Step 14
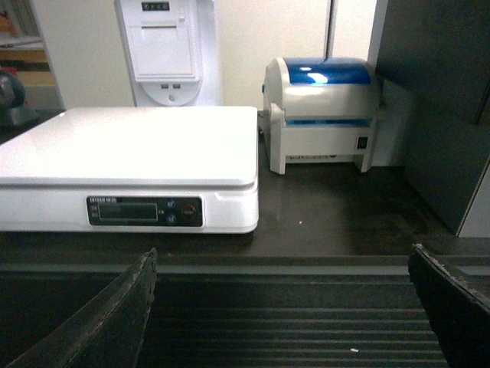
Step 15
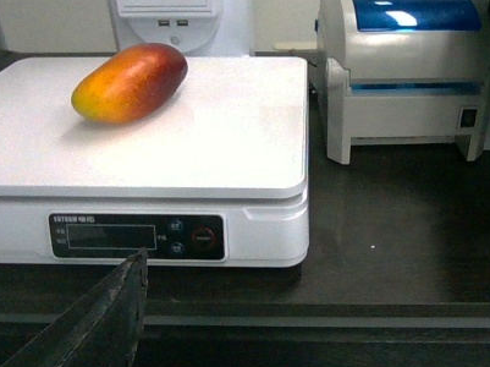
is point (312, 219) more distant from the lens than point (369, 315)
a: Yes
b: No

a

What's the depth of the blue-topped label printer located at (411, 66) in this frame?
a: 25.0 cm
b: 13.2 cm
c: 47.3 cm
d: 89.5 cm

c

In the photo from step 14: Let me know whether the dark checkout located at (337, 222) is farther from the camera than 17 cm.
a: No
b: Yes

b

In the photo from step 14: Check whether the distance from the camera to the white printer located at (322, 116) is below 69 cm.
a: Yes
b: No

a

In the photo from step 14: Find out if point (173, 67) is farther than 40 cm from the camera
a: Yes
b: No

a

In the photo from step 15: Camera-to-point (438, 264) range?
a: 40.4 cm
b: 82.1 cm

a

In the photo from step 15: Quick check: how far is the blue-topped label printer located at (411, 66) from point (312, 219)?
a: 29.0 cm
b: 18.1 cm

b

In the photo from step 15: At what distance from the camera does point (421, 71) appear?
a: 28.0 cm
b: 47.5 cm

b

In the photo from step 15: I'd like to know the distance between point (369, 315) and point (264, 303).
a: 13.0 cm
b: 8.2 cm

b

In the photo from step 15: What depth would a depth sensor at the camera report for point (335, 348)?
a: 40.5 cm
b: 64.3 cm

a

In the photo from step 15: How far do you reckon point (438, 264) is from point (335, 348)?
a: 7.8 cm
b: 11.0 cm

b

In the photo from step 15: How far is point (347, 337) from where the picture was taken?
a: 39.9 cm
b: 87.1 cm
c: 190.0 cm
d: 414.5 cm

a

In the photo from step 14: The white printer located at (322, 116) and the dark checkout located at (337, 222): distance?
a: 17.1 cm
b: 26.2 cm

a

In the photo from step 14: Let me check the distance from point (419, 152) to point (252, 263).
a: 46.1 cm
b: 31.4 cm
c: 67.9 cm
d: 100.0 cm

b

